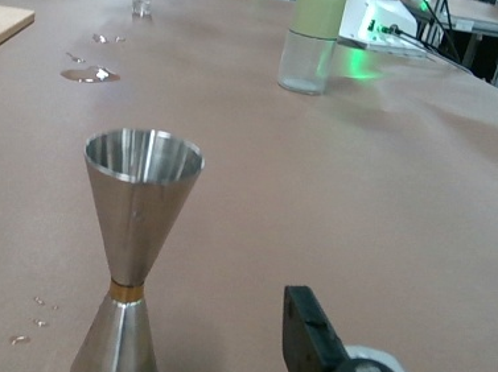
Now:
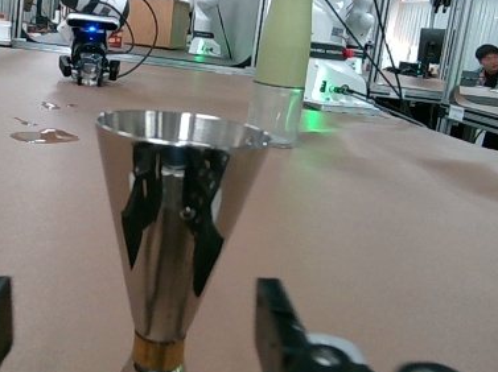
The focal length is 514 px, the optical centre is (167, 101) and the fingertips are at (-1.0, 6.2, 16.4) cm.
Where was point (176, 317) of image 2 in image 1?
[137, 272]
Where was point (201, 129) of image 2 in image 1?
[158, 159]
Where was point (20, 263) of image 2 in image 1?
[56, 200]
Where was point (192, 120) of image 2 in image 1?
[153, 149]
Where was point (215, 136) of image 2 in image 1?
[167, 165]
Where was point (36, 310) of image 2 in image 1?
[64, 240]
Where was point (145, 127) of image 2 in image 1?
[122, 154]
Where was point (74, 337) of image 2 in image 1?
[89, 262]
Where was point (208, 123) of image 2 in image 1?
[164, 150]
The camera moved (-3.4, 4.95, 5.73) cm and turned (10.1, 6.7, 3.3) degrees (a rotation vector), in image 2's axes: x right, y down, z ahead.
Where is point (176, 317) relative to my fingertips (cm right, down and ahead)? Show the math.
Match in image 1: (137, 272)
Lens distortion: small
Without the rotation = (137, 272) rotated by (-10.1, -6.7, -3.3) degrees = (85, 387)
Shift in x = 85 - 176 = -91 px
Pixels from centre = 85 - 167 = -82 px
Depth = (focal length * move right - pixels from centre * move ahead) / shift = (514 * (-3.4) - (-82) * 5.73) / (-91) = (-1747.6 - (-469.86)) / (-91) = -1277.74 / (-91) = 14.0 cm
Right of the camera = (x - centre x) * depth / focal length = (176 - 167) * 14.0 / 514 = 0.2 cm
Down from the camera = (y - centre y) * depth / focal length = (317 - 101) * 14.0 / 514 = 5.9 cm
From the fingertips = (right, down, depth) - fingertips = (0.2, 5.9, 14.0) - (-1.0, 6.2, 16.4) = (1.2, -0.3, -2.4) cm
Between the fingers? yes
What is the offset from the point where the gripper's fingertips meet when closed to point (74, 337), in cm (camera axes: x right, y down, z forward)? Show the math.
Match in image 1: (89, 262)
Lens distortion: small
Without the rotation = (89, 262) rotated by (-10.1, -6.7, -3.3) degrees = (31, 381)
Shift in y = 381 - 337 = 44 px
Pixels from centre = 381 - 101 = 280 px
Depth = (focal length * move down - pixels from centre * move ahead) / shift = (514 * 4.95 - 280 * 5.73) / 44 = (2544.3 - 1604.4) / 44 = 939.9 / 44 = 21.4 cm
Right of the camera = (x - centre x) * depth / focal length = (74 - 167) * 21.4 / 514 = -3.9 cm
Down from the camera = (y - centre y) * depth / focal length = (337 - 101) * 21.4 / 514 = 9.8 cm
From the fingertips = (right, down, depth) - fingertips = (-3.9, 9.8, 21.4) - (-1.0, 6.2, 16.4) = (-2.9, 3.6, 5.0) cm
Between the fingers? no
